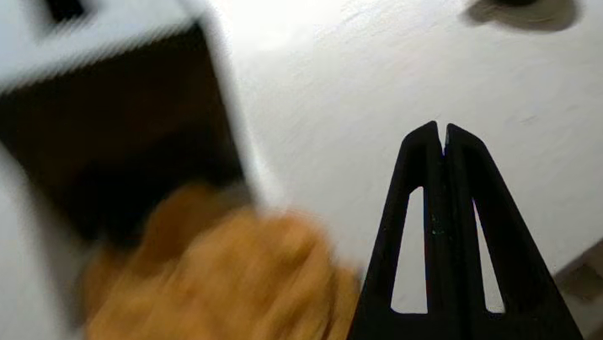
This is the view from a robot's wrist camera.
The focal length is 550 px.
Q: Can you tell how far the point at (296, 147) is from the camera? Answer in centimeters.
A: Roughly 45.9 cm from the viewpoint.
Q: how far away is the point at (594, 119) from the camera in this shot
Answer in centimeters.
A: About 44.5 cm from the camera.
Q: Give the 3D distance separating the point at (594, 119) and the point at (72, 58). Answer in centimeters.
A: About 40.0 cm, straight-line.
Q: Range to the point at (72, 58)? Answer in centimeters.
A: Close to 31.5 cm.
